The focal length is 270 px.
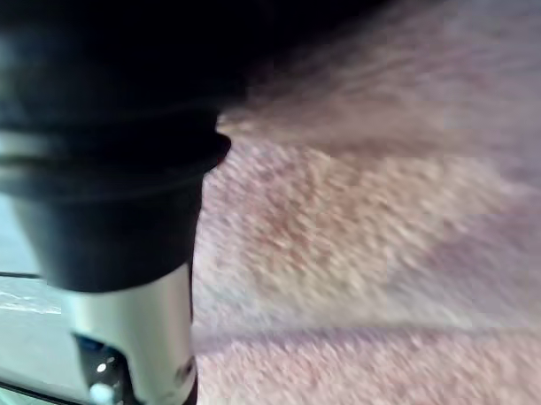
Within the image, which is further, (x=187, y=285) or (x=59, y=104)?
(x=187, y=285)

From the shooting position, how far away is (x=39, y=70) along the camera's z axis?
0.141 feet

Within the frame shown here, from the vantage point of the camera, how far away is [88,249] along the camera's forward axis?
0.181 ft

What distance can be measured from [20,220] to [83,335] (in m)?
0.030

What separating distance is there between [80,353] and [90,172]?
0.046 metres

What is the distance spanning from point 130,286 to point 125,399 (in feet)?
0.106

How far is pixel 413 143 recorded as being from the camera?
0.120 meters

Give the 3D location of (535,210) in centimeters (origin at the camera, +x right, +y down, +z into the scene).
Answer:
(12.0, 0.3, 12.1)

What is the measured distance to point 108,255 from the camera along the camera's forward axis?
0.186ft

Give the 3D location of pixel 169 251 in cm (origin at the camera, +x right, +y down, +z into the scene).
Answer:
(-2.4, 1.2, 6.3)

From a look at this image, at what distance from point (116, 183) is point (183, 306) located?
1.49 inches

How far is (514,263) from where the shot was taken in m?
0.130

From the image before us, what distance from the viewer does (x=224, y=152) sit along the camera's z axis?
6.9 centimetres

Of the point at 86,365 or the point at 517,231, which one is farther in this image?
the point at 517,231

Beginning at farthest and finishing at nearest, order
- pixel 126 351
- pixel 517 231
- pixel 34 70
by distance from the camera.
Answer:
pixel 517 231 > pixel 126 351 > pixel 34 70

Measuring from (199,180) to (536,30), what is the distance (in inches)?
4.95

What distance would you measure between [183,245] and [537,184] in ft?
0.490

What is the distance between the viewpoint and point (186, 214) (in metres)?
0.064

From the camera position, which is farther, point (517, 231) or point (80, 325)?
point (517, 231)

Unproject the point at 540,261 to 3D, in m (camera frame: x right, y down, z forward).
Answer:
(0.129, 0.028, 0.127)

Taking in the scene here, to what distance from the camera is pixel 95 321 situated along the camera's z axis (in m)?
0.061

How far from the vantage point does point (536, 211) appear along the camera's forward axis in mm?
121

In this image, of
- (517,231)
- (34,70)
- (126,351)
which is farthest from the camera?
(517,231)
